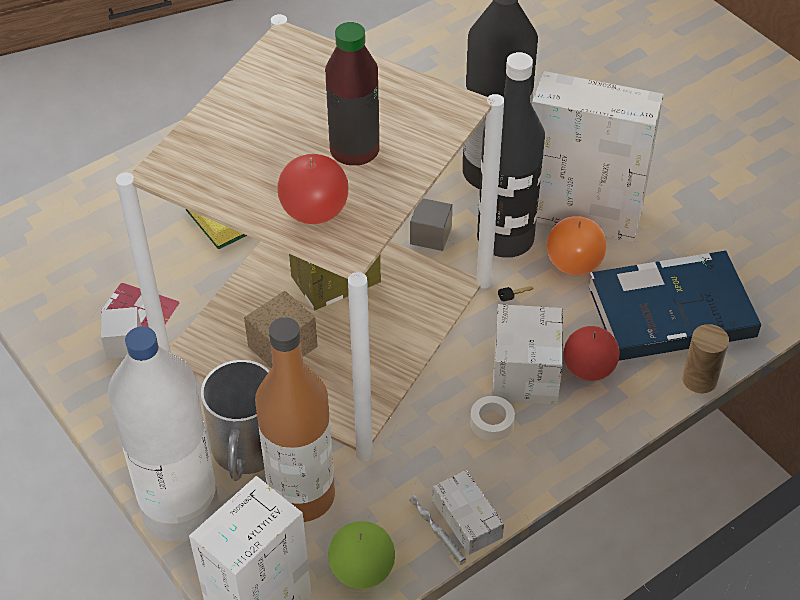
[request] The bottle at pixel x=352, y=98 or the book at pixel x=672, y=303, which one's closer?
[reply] the bottle
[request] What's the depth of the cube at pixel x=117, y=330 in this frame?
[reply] 1.71 m
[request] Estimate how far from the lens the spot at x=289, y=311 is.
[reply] 1.70 m
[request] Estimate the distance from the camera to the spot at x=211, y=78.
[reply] 3.34 m
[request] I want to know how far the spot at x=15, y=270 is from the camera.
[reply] 1.83 m
